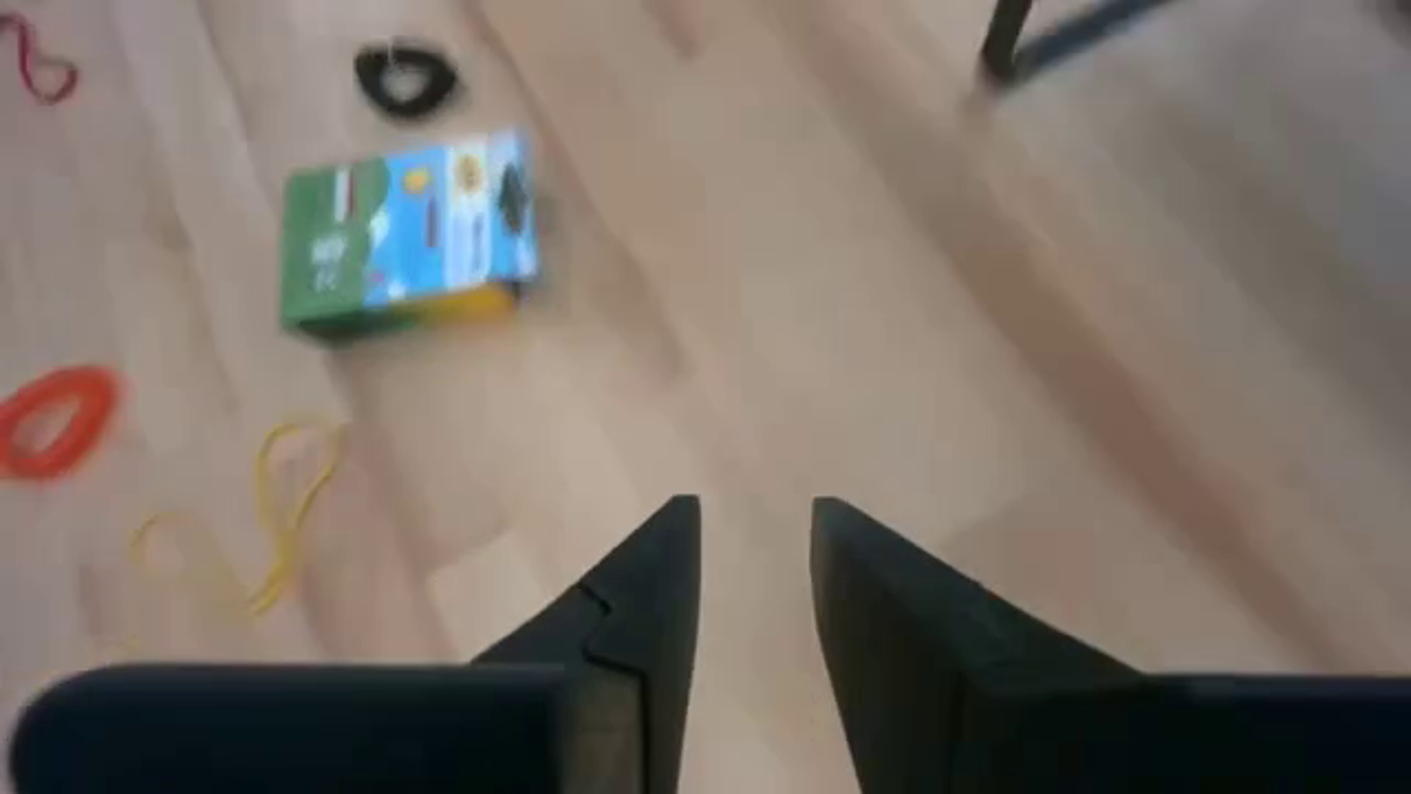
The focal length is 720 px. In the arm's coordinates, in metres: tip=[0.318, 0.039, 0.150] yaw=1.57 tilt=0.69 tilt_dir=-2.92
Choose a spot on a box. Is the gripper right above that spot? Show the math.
Box: at (408, 243)
Going straight down, the gripper lands at: (807, 584)
Offset right in the image ≈ -0.158 m
Offset up in the image ≈ 0.138 m
Image right, in the arm's axes = (cos(yaw), sin(yaw)) = (cos(1.57), sin(1.57)) = (0.001, 1.000)
Image up, in the arm's axes = (-sin(yaw), cos(yaw)) = (-1.000, 0.001)
Move = offset right × image right + offset up × image up = -0.158 × (0.001, 1.000) + 0.138 × (-1.000, 0.001) = (-0.138, -0.158) m
New position = tip + move = (0.318, 0.039) + (-0.138, -0.158) = (0.180, -0.119) m
Distance to move = √((-0.138)² + (-0.158)²) = 0.210 m
Lined up (within 0.02 m)? 0.210 ≥ 0.02, so no
